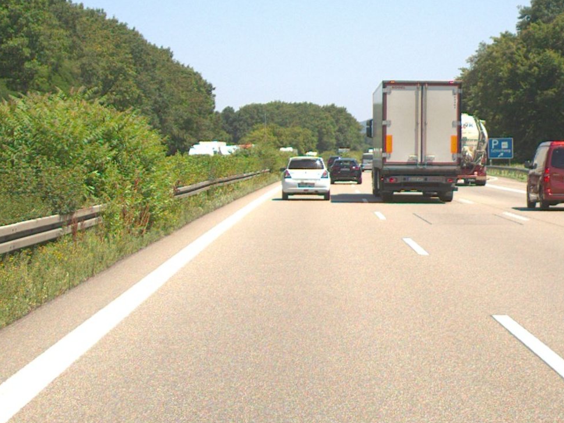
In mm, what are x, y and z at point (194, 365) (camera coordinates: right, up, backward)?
(-624, -1094, -14291)

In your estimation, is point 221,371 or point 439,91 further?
point 439,91

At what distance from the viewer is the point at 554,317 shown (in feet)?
60.3

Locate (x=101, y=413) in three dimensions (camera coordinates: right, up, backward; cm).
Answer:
(-105, -116, -1164)

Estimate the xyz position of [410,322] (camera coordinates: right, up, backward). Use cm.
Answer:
(116, -99, -1793)

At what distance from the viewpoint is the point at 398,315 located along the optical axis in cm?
1881

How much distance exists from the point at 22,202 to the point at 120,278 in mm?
1683

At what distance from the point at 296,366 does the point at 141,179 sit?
20.4m

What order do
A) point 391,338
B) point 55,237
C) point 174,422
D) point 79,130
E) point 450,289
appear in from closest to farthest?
point 174,422 < point 391,338 < point 450,289 < point 55,237 < point 79,130

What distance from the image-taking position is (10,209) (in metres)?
23.6

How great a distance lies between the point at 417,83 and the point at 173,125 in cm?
2585

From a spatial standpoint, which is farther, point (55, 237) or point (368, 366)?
point (55, 237)

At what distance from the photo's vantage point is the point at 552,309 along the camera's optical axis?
769 inches

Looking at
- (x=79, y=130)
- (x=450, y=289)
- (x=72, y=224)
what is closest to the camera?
(x=450, y=289)

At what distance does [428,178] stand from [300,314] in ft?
150

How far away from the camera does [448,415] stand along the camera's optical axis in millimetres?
11582

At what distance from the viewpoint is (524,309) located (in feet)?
64.3

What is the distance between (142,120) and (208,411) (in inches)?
970

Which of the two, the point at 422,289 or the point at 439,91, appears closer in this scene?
the point at 422,289

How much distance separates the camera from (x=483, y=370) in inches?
550

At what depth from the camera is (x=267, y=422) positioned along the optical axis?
11426 mm

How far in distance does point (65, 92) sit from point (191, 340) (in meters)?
19.9

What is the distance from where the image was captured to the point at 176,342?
15962mm
